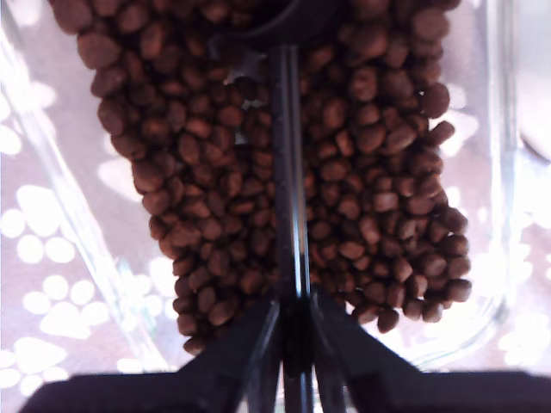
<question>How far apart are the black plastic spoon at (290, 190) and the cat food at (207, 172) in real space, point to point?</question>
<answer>33 millimeters</answer>
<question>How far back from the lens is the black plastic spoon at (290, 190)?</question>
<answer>113 millimeters</answer>
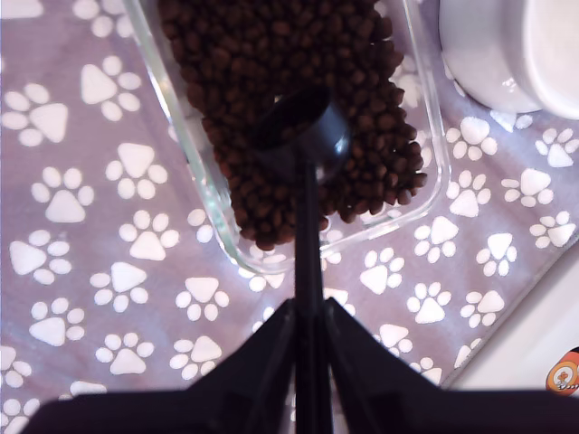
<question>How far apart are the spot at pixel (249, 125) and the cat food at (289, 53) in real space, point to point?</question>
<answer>39 millimeters</answer>
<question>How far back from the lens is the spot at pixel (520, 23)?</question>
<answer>181 millimeters</answer>
